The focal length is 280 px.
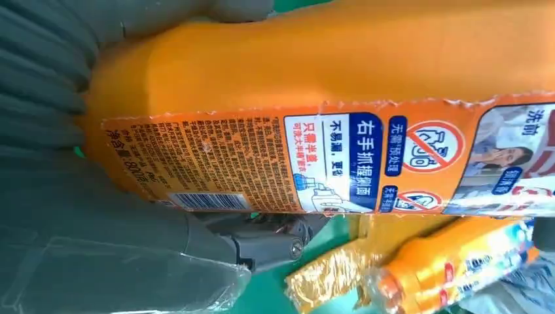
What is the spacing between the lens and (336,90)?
74 millimetres

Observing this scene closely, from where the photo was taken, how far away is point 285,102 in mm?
77

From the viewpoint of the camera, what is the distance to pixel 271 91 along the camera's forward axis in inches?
3.07
